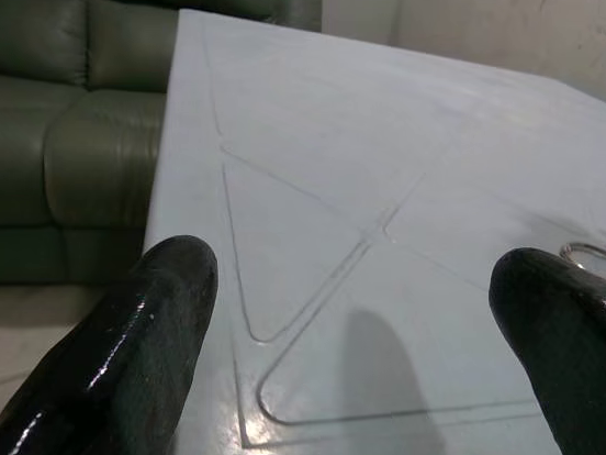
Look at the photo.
Question: Depth estimate for the point at (450,186), please. (Unit: centimeters) No need to be exact. Answer in JSON.
Answer: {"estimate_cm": 28}

Question: The point at (404,375) is how far from the camera, in centimeters? No need to be exact. Answer in JSON.
Answer: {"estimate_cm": 13}

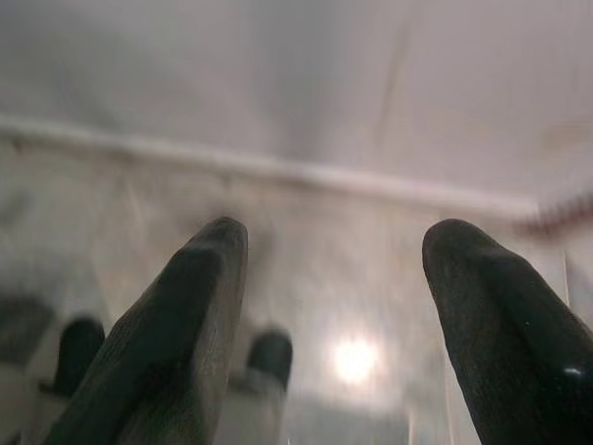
Question: Depth estimate for the point at (441,389), please. (Unit: centimeters) No need to be exact. Answer in JSON.
Answer: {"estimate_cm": 63}

Question: The point at (182,313) is how far from the camera, in centimeters? No need to be exact. Answer in JSON.
Answer: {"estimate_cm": 6}

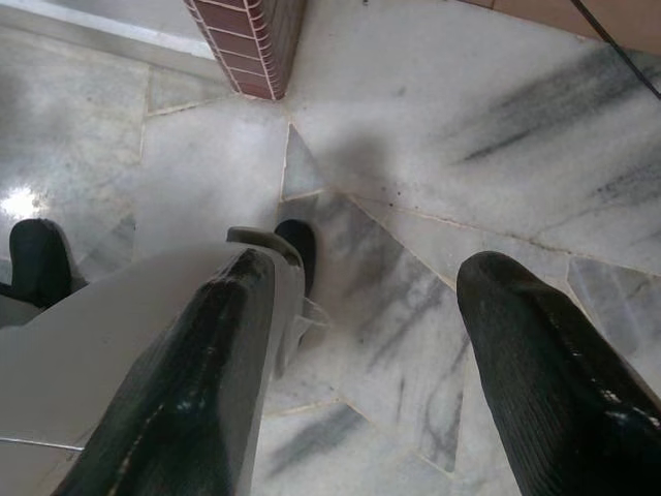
Question: Depth estimate for the point at (104,175), please. (Unit: centimeters) No need to be exact. Answer in JSON.
Answer: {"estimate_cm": 63}

Question: The point at (327,34) is how far from the camera, in centimeters? No need to be exact. Answer in JSON.
Answer: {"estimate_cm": 61}

